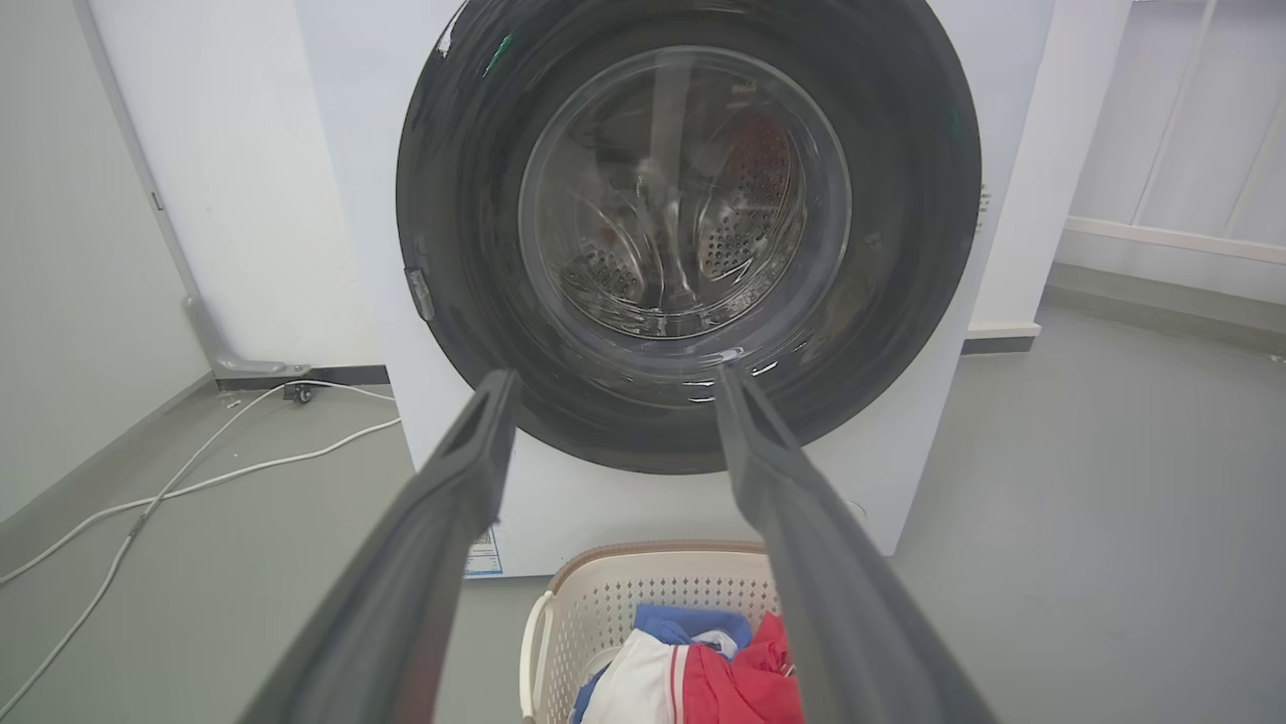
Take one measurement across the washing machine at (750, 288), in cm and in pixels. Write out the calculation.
True size ≈ 59.6 cm
Edge pixels: (368, 288), (977, 288)
Size in pixels = 977 − 368 = 609 px
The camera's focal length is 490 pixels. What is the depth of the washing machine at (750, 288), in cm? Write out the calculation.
Distance from the camera = focal length × true size / size in pixels = 490 × 59.6 / 609 = 48.0 cm
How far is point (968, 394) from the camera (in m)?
1.06
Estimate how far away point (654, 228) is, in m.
0.49
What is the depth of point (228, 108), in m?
0.90
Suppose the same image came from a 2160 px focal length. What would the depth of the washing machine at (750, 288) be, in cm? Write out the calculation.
Distance from the camera = focal length × true size / size in pixels = 2160 × 59.6 / 609 = 211.4 cm
